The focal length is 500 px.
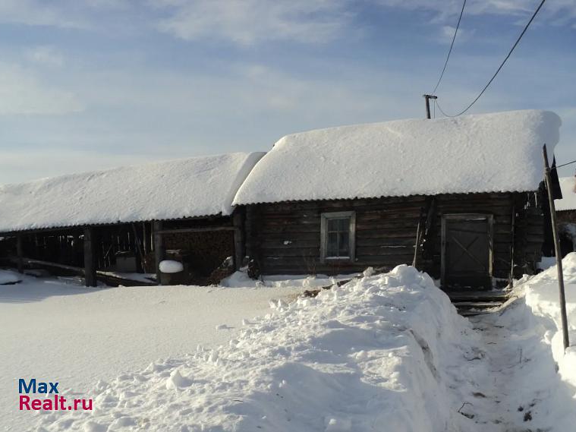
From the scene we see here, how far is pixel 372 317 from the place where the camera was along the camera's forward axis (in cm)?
627

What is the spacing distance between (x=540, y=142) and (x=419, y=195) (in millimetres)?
3552

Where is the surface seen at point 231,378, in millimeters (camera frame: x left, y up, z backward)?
(456, -1317, -4062)

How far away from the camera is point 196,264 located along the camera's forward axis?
15.9 meters

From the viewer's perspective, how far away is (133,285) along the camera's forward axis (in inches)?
627

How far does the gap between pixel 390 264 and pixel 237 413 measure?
1024 centimetres

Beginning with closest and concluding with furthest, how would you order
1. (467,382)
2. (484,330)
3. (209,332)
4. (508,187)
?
(467,382) → (209,332) → (484,330) → (508,187)

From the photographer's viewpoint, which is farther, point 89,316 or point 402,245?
point 402,245

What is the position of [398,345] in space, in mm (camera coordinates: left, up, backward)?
(-1186, -1381, -5348)

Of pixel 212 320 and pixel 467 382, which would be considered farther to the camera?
pixel 212 320

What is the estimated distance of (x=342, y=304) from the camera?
23.1ft

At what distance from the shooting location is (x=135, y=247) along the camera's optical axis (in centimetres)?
1802

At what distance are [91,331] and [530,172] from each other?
9839 millimetres

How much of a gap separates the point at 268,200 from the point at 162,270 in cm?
393

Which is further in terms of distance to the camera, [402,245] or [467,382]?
[402,245]

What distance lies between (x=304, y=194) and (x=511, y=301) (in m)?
5.75

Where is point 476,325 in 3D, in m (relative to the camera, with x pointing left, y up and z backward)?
(-3.46, -2.00, -9.15)

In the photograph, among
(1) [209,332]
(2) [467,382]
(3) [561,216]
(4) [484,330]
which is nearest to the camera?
(2) [467,382]

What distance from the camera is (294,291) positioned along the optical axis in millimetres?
12312

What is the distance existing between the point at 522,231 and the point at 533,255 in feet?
1.99

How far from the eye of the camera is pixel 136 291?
13.2m

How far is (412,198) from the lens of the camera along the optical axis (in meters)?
12.7

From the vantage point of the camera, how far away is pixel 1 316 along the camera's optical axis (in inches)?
401
